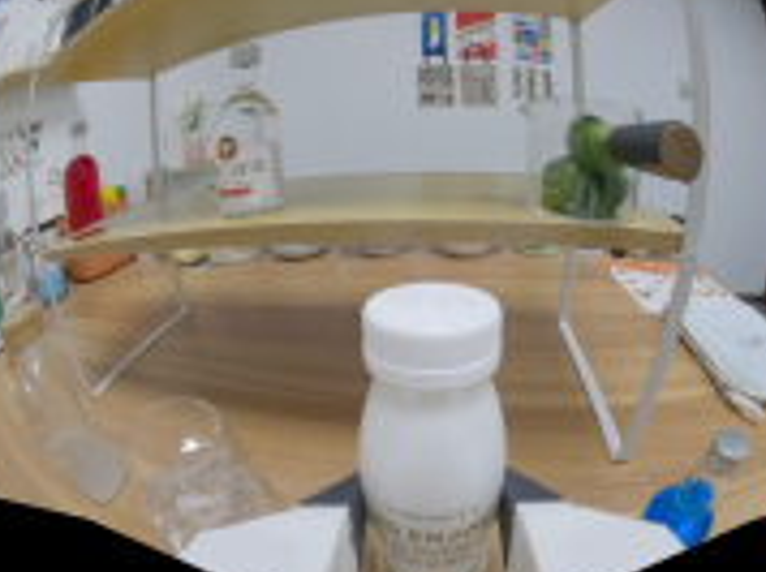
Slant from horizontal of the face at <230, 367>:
0 degrees
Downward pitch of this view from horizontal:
23 degrees
